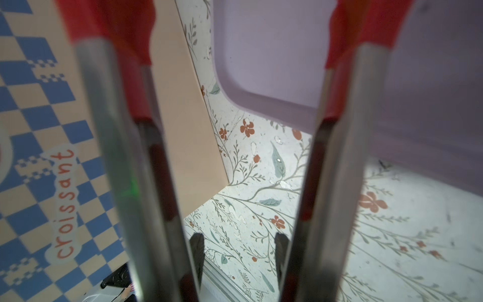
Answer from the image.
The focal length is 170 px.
What two moves in the plane at right angles to the fingers would put the TCP in line with the lilac tray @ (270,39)? Roughly is fine. Slide 22 millimeters to the right and 97 millimeters up.
